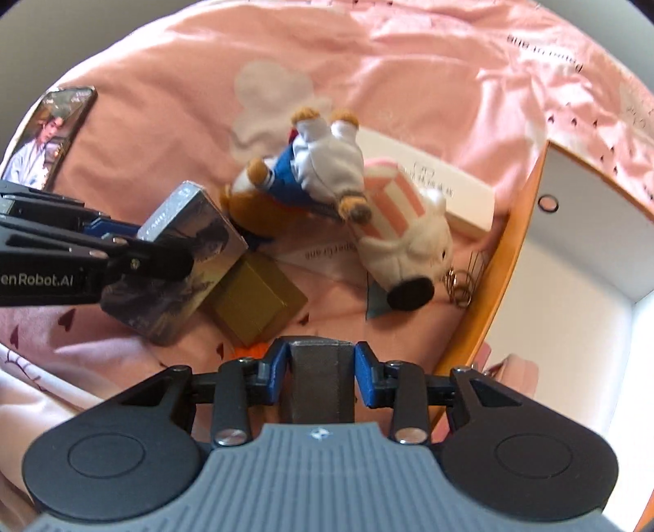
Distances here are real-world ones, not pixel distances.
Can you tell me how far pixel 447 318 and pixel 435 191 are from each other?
0.113m

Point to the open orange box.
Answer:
(490,278)

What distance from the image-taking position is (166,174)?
0.698 feet

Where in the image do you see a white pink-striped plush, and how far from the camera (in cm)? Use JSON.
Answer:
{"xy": [404, 228], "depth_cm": 20.6}

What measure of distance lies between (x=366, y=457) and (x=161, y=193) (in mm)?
234

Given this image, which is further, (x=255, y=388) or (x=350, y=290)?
(x=350, y=290)

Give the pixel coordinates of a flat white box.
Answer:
(449, 192)

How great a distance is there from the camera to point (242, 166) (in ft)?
0.823

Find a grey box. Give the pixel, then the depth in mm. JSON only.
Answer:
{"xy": [321, 380], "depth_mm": 125}

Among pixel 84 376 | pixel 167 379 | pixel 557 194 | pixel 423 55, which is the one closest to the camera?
pixel 167 379

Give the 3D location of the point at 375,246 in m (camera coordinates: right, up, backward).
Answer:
(0.039, 0.020, -0.216)

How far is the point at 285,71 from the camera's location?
0.808ft

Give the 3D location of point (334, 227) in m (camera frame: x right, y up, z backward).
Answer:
(0.011, 0.042, -0.271)

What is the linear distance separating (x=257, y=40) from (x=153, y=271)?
26.0 centimetres

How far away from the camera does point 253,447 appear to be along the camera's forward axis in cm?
5.1

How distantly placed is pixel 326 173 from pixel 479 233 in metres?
0.178

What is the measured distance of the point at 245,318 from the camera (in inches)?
8.24

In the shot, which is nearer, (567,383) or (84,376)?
(84,376)

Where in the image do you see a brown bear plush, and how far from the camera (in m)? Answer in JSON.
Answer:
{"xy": [319, 163], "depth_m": 0.166}

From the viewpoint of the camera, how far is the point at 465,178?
267 millimetres

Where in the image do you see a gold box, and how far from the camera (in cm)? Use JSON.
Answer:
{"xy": [257, 303], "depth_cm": 20.8}

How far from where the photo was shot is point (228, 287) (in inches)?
8.25

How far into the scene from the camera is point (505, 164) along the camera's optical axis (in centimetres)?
28.8
